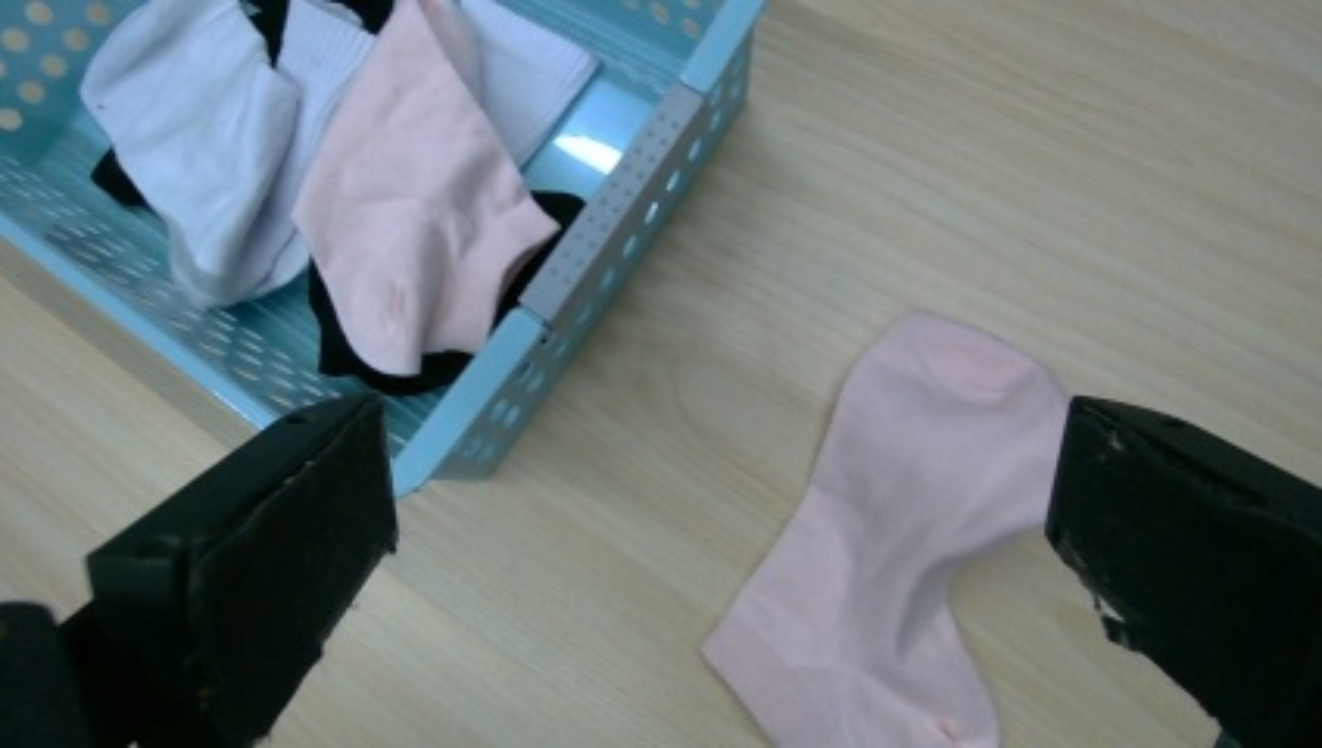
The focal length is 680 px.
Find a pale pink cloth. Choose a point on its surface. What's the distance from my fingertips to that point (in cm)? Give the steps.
Where the fingertips would meet: pixel (713, 412), depth ≈ 11.2 cm
Pale pink cloth: pixel (419, 219), depth ≈ 24.2 cm
Forward = object depth - fingertip depth = 24.2 - 11.2 = 13.0 cm
Right of the fingertips ≈ -9.5 cm
Down from the fingertips ≈ -6.1 cm
Distance = √(forward² + right² + down²) = √(13.0² + (-9.5)² + (-6.1)²) = 17.2 cm
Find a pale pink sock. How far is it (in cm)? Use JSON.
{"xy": [834, 646], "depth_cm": 23.0}
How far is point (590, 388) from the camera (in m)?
0.261
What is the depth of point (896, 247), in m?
0.260
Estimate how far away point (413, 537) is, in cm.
25.5
